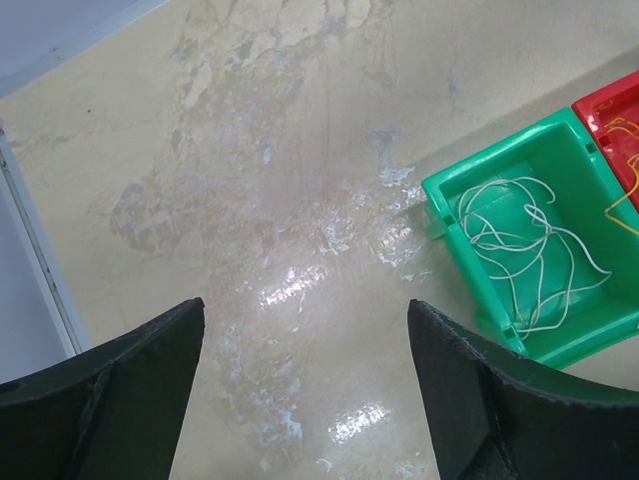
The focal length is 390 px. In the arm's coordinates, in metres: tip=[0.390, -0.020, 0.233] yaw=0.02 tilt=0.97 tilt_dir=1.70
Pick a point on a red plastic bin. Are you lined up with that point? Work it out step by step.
Red plastic bin: at (613, 105)
Spot straight below the gripper: (349, 298)
Error right in the picture ≈ 0.211 m
Error up in the picture ≈ 0.149 m
Picture right, in the arm's axes = (cos(yaw), sin(yaw)) = (cos(0.02), sin(0.02)) = (1.000, 0.020)
Picture up, in the arm's axes = (-sin(yaw), cos(yaw)) = (-0.020, 1.000)
Move = error right * picture right + error up * picture up = 0.211 * (1.000, 0.020) + 0.149 * (-0.020, 1.000) = (0.208, 0.153) m
New position = tip + move = (0.390, -0.020) + (0.208, 0.153) = (0.598, 0.133) m
Distance to move = sqrt(0.208^2 + 0.153^2) = 0.258 m
Lined up (within 0.02 m)? 0.258 >= 0.02, so no
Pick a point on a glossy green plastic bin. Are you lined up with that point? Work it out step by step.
Glossy green plastic bin: at (555, 152)
Spot straight below the gripper: (349, 298)
Error right in the picture ≈ 0.164 m
Error up in the picture ≈ 0.112 m
Picture right, in the arm's axes = (cos(yaw), sin(yaw)) = (cos(0.02), sin(0.02)) = (1.000, 0.020)
Picture up, in the arm's axes = (-sin(yaw), cos(yaw)) = (-0.020, 1.000)
Move = error right * picture right + error up * picture up = 0.164 * (1.000, 0.020) + 0.112 * (-0.020, 1.000) = (0.162, 0.115) m
New position = tip + move = (0.390, -0.020) + (0.162, 0.115) = (0.552, 0.095) m
Distance to move = sqrt(0.162^2 + 0.115^2) = 0.199 m
Lined up (within 0.02 m)? 0.199 >= 0.02, so no
